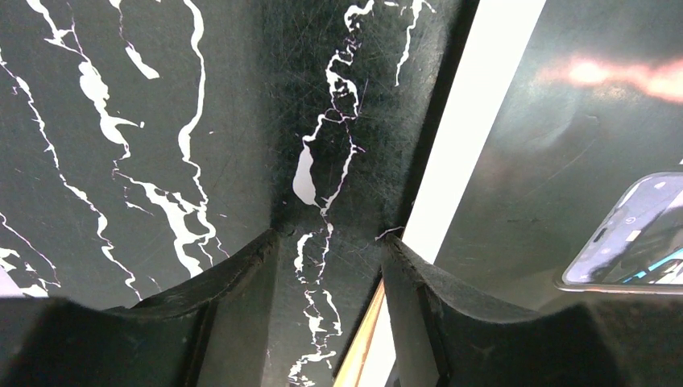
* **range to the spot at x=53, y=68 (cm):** 11
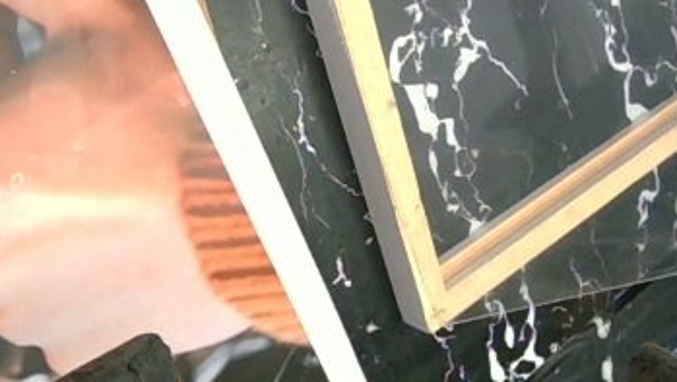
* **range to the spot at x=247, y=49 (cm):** 33
